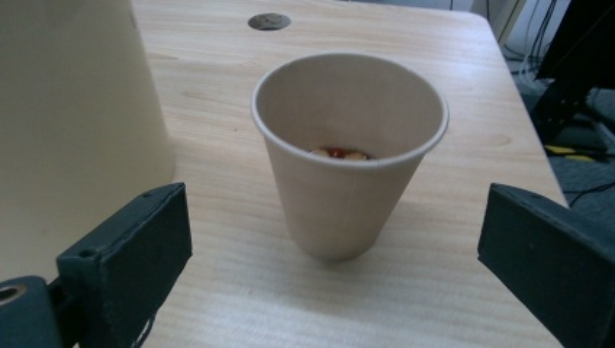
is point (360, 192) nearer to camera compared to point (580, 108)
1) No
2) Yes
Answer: 2)
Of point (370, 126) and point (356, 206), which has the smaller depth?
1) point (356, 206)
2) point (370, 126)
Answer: 1)
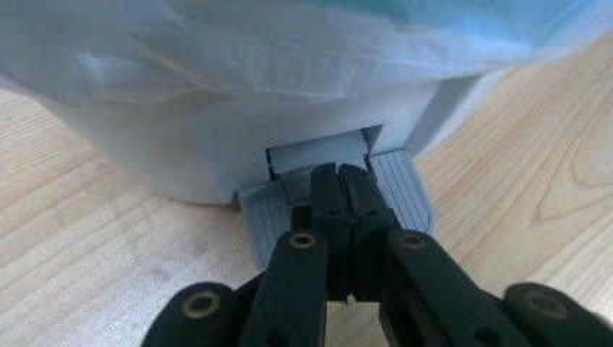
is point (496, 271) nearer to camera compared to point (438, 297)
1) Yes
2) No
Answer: 2)
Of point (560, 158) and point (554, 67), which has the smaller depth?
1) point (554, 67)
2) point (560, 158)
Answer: 2)
